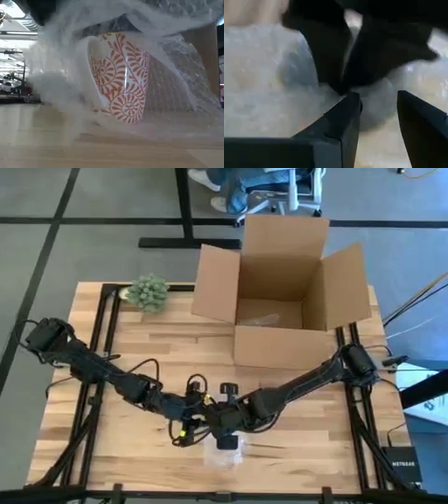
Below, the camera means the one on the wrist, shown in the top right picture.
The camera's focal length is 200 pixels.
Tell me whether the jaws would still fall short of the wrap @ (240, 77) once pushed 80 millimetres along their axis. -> yes
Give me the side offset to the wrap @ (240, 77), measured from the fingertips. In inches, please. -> left by 5.8 inches
